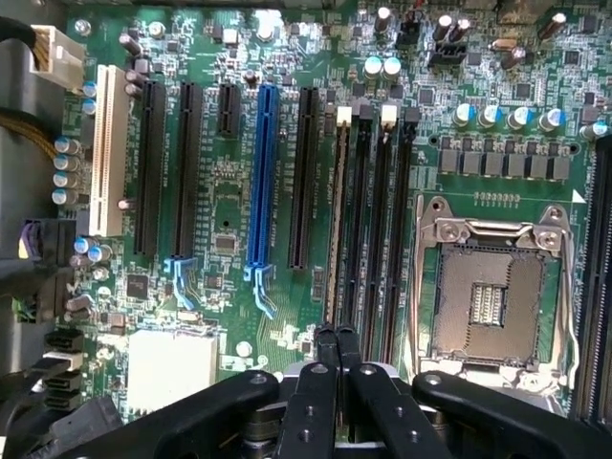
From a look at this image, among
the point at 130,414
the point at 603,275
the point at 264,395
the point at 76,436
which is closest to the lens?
the point at 264,395

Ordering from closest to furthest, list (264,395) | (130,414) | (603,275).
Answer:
(264,395) → (603,275) → (130,414)

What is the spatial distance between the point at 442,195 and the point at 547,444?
5.06 inches

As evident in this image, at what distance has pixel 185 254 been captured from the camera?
19.4cm

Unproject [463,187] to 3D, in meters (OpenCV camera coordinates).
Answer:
(0.078, -0.023, 0.185)

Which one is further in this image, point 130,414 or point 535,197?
point 130,414

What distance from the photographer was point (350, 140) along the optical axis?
187 mm

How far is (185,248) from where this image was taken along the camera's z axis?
19.3 centimetres

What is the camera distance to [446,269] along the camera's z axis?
0.185 m

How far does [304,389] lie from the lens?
9.7 cm

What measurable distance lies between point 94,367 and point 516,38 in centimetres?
27.9

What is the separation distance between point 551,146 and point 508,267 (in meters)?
0.062

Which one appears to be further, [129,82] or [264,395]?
[129,82]

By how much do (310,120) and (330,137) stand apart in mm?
14

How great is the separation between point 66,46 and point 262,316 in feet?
0.554

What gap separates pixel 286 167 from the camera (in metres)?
0.193

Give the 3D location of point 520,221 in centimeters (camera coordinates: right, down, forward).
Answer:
(10.6, -0.6, 18.3)

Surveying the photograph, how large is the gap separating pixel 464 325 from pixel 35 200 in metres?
0.230

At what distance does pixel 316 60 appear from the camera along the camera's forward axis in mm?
190

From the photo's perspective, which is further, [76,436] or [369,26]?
[369,26]

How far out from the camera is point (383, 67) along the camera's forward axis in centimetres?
18.0

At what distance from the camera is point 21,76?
0.188 meters

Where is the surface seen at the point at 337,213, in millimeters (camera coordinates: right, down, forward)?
(16, -10, 188)
